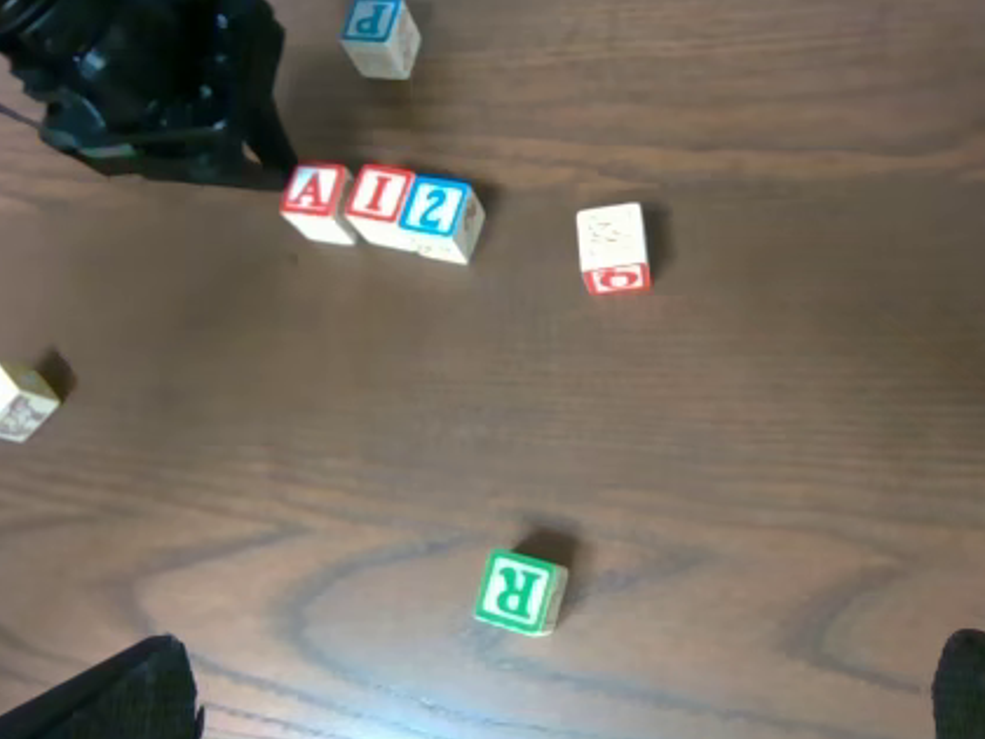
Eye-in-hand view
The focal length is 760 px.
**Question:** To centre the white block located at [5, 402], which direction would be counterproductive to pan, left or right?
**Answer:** right

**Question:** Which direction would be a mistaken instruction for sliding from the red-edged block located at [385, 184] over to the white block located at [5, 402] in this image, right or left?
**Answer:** right

